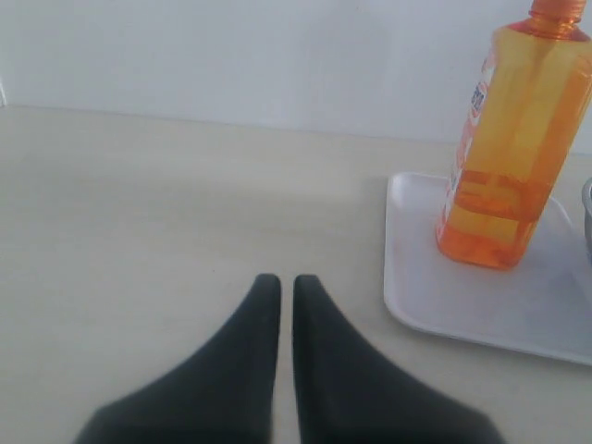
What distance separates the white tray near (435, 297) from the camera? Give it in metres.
Around 0.386 m.

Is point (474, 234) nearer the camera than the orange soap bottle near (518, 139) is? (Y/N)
N.

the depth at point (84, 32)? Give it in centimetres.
Around 60.7 cm.

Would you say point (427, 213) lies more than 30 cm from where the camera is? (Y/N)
Y.

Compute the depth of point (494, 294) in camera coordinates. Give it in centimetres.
Around 39.5 cm.

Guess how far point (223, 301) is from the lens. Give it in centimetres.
Around 36.8 cm.

